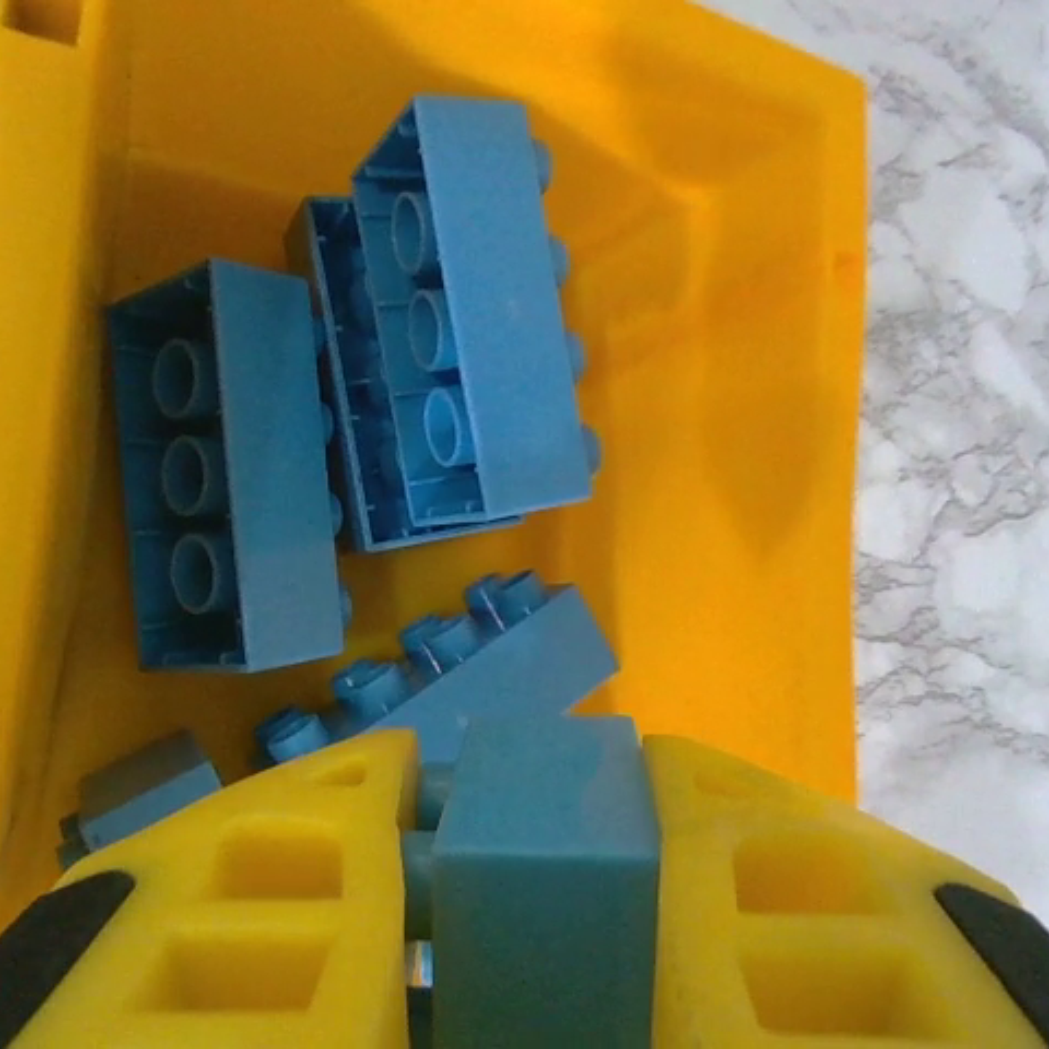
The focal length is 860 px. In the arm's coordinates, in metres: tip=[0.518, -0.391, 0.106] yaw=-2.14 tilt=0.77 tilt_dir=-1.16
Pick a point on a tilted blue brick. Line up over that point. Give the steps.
Tilted blue brick: at (486, 667)
Where the gripper would land: (379, 725)
Offset right in the image ~ 0.018 m
Offset up in the image ~ 0.009 m
Image right, in the arm's axes = (cos(yaw), sin(yaw)) = (cos(-2.14), sin(-2.14)) = (-0.539, -0.842)
Image up, in the arm's axes = (-sin(yaw), cos(yaw)) = (0.842, -0.539)
Move = offset right * image right + offset up * image up = 0.018 * (-0.539, -0.842) + 0.009 * (0.842, -0.539) = (-0.002, -0.020) m
Goal = tip + move = (0.518, -0.391) + (-0.002, -0.020) = (0.516, -0.411) m
Length of the move = sqrt((-0.002)**2 + (-0.020)**2) = 0.02010 m
Lined up to begin with (within 0.02 m)? 0.02010 >= 0.02, so no
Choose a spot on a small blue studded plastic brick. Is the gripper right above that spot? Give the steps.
Small blue studded plastic brick: at (547, 840)
Where the gripper would land: (379, 725)
Offset right in the image ~ -0.012 m (measured in the arm's xy plane; from this camera angle, the point appears right of the landing spot)
Offset up in the image ~ 0.002 m
Image right, in the arm's axes = (cos(yaw), sin(yaw)) = (cos(-2.14), sin(-2.14)) = (-0.539, -0.842)
Image up, in the arm's axes = (-sin(yaw), cos(yaw)) = (0.842, -0.539)
Move = offset right * image right + offset up * image up = -0.012 * (-0.539, -0.842) + 0.002 * (0.842, -0.539) = (0.008, 0.009) m
Goal = tip + move = (0.518, -0.391) + (0.008, 0.009) = (0.526, -0.382) m
Length of the move = sqrt(0.008**2 + 0.009**2) = 0.012 m
Lined up (within 0.02 m)? 0.012 < 0.02, so yes
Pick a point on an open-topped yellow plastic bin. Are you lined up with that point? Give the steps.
Open-topped yellow plastic bin: at (746, 328)
Where the gripper would land: (379, 725)
Offset right in the image ~ 0.054 m
Offset up in the image ~ 0.068 m
Image right, in the arm's axes = (cos(yaw), sin(yaw)) = (cos(-2.14), sin(-2.14)) = (-0.539, -0.842)
Image up, in the arm's axes = (-sin(yaw), cos(yaw)) = (0.842, -0.539)
Move = offset right * image right + offset up * image up = 0.054 * (-0.539, -0.842) + 0.068 * (0.842, -0.539) = (0.028, -0.082) m
Goal = tip + move = (0.518, -0.391) + (0.028, -0.082) = (0.546, -0.473) m
Length of the move = sqrt(0.028**2 + (-0.082)**2) = 0.087 m
Lined up (within 0.02 m)? 0.087 >= 0.02, so no
